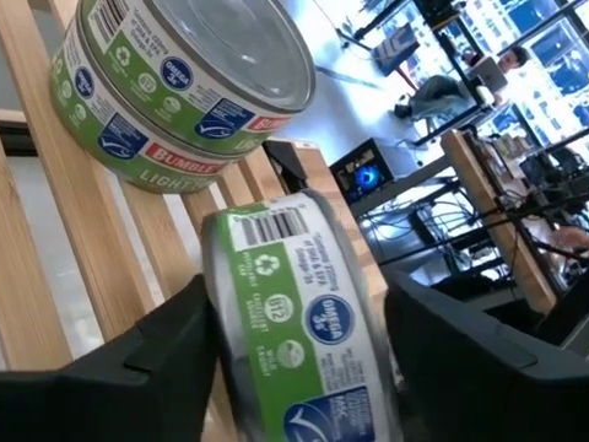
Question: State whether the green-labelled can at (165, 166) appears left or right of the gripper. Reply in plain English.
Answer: Should be left.

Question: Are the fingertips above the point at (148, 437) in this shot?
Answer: Yes.

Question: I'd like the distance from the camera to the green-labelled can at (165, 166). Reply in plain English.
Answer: Close to 6 inches.

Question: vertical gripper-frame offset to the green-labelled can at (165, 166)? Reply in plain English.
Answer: Shift 1 inch up to line up.

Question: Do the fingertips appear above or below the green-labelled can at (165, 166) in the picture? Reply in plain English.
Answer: The fingertips appear below the green-labelled can at (165, 166) in the picture.

